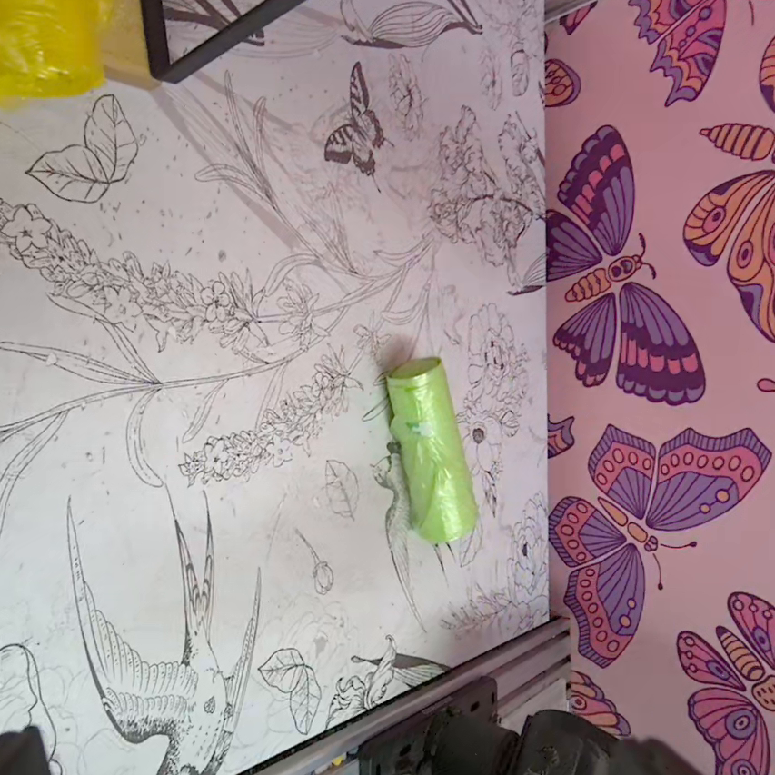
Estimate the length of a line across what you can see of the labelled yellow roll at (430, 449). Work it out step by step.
Actual size ≈ 14.0 cm
Edge pixels: (411, 361), (450, 542)
Size in the image = sqrt((450 - 411)^2 + (542 - 361)^2) = 185 px
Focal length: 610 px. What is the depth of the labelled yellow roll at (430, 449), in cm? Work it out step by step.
Depth = focal length * actual size / size in the image = 610 * 14.0 / 185 = 46.2 cm
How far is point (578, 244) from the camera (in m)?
0.773
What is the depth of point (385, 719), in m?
0.469
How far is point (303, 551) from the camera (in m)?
0.411
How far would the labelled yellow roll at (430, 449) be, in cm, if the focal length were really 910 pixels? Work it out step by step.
Depth = focal length * actual size / size in the image = 910 * 14.0 / 185 = 68.9 cm
